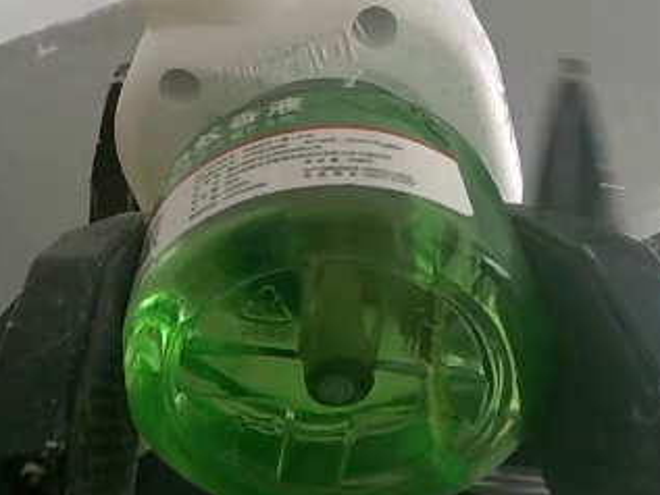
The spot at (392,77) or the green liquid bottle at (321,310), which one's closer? the green liquid bottle at (321,310)
